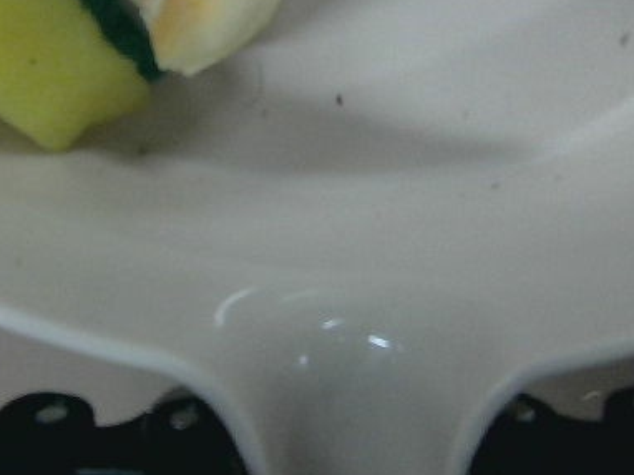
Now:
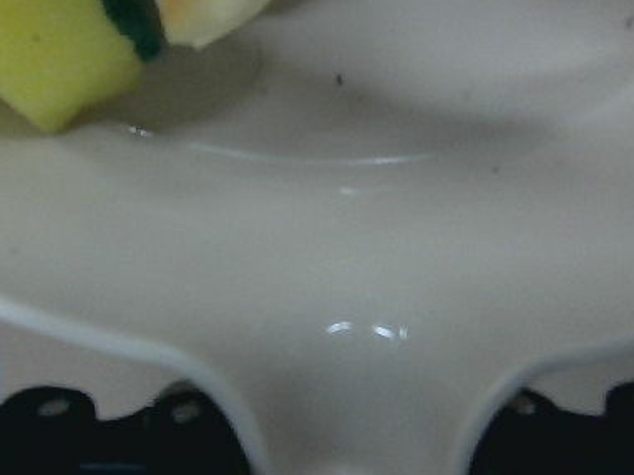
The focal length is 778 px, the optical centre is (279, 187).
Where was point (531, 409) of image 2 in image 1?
on the gripper
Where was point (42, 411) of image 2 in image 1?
on the gripper
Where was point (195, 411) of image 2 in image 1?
on the gripper
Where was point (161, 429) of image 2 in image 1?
on the gripper
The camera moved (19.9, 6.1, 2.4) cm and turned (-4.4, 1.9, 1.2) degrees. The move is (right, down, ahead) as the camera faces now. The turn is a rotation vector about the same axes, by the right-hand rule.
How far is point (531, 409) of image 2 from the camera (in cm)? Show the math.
Same point in image 1: it moves with the camera, so can't triangulate
Estimated depth ≈ 11.1 cm
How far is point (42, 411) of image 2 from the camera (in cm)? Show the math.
Same point in image 1: it moves with the camera, so can't triangulate
Estimated depth ≈ 10.7 cm
